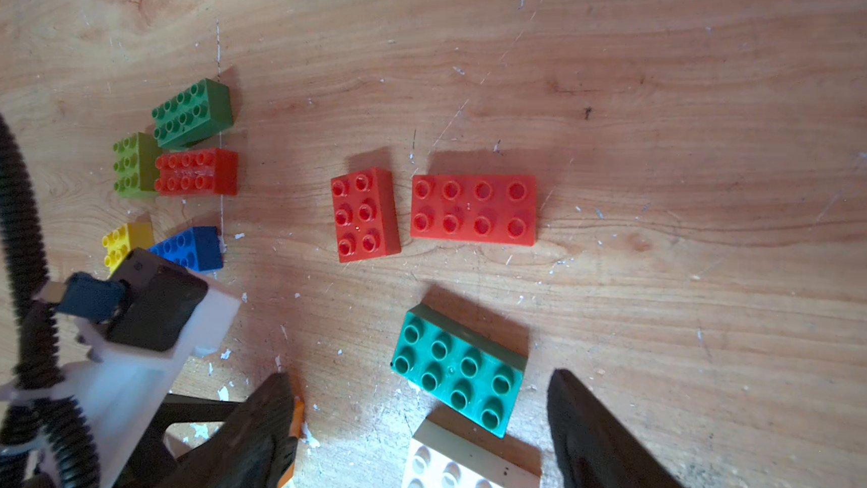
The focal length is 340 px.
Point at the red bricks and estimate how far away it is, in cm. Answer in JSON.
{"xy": [473, 210], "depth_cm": 17.1}
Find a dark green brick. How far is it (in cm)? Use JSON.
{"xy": [458, 371], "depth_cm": 16.9}
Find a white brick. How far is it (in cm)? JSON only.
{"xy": [465, 473], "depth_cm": 16.4}
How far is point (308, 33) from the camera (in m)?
0.247
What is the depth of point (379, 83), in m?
0.221
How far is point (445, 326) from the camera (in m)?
0.178
